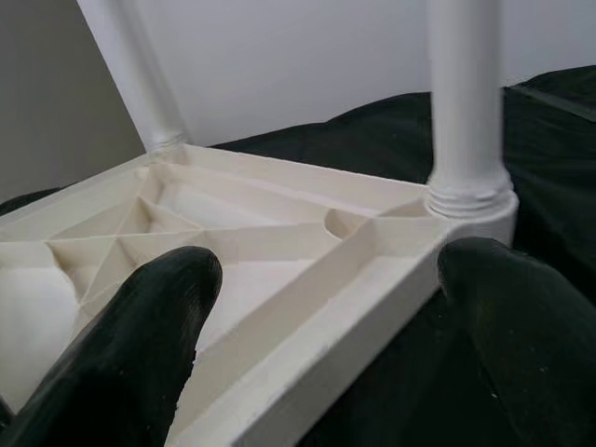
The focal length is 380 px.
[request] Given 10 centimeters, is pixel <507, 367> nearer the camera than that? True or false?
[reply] True.
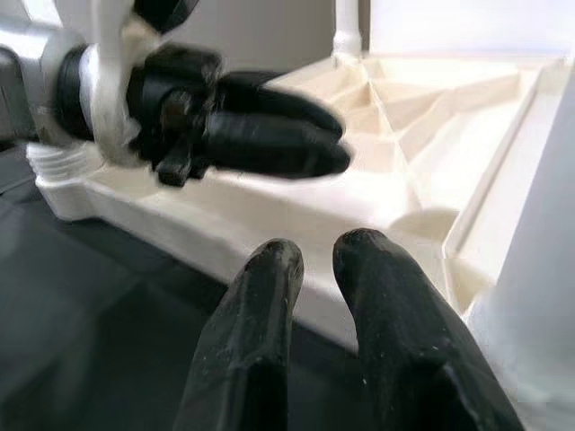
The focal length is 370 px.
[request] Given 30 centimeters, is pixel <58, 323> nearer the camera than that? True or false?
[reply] True.
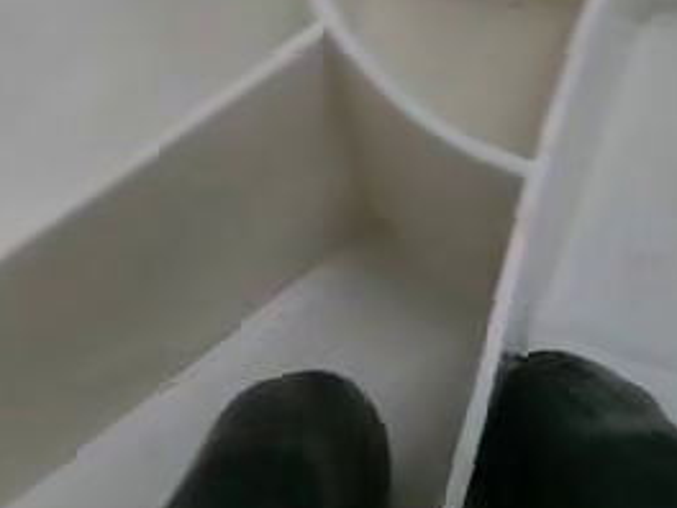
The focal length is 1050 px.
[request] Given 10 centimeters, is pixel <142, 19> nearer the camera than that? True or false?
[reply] False.
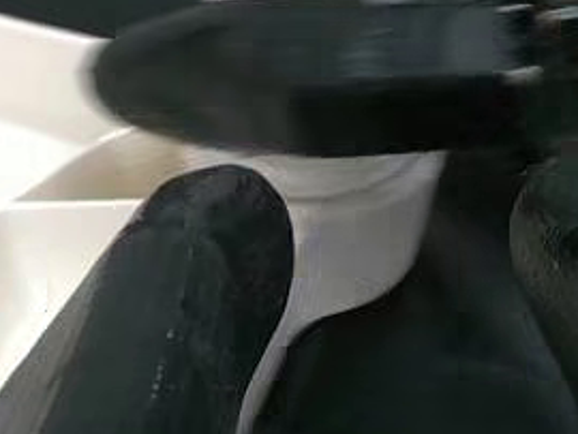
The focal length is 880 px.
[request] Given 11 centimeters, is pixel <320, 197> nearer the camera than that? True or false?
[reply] False.
